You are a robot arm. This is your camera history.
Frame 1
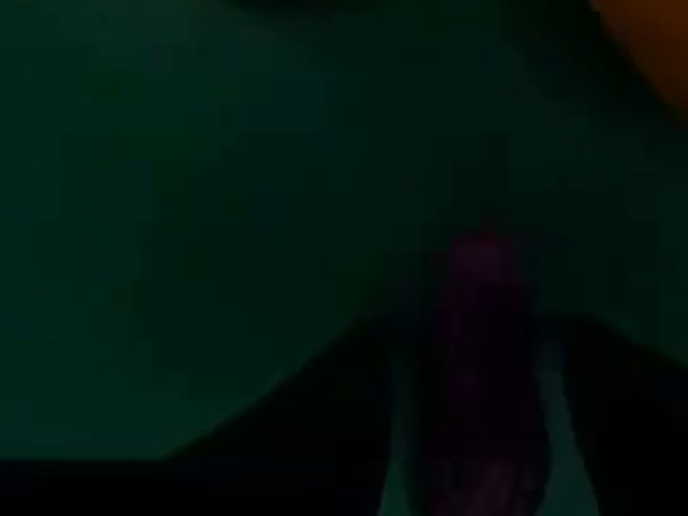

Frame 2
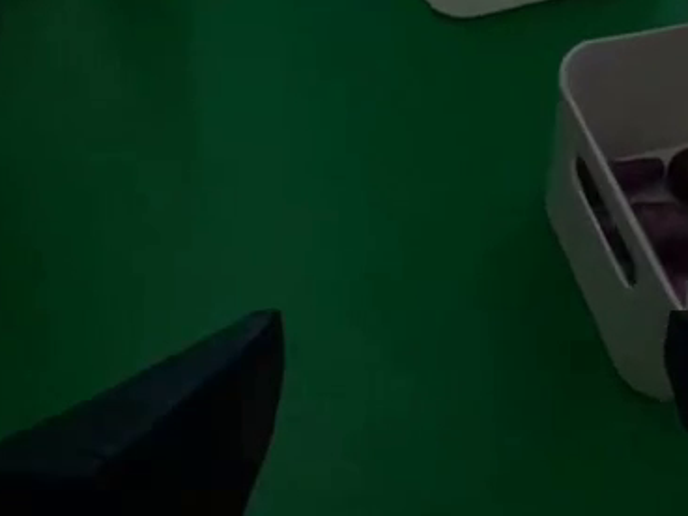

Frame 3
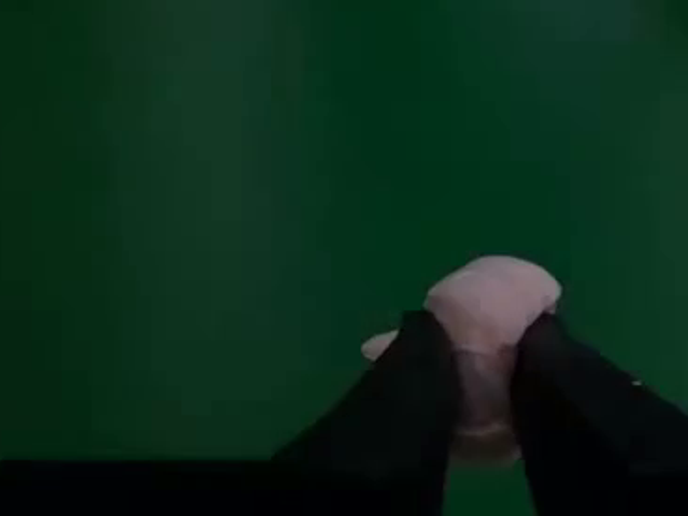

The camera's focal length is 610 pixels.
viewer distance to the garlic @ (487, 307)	10.0 cm
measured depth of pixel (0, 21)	25.2 cm
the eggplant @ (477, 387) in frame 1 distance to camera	9.4 cm
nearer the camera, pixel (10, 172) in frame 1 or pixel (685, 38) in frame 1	pixel (685, 38) in frame 1
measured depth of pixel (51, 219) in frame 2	31.0 cm
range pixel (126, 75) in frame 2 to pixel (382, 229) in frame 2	17.7 cm
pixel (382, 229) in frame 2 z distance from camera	29.1 cm
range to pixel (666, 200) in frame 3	25.2 cm
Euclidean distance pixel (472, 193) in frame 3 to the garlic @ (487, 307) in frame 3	14.9 cm
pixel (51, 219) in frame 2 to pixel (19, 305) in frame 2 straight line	4.5 cm
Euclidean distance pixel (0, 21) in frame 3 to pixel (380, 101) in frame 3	15.1 cm
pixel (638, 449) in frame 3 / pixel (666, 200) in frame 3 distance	22.9 cm
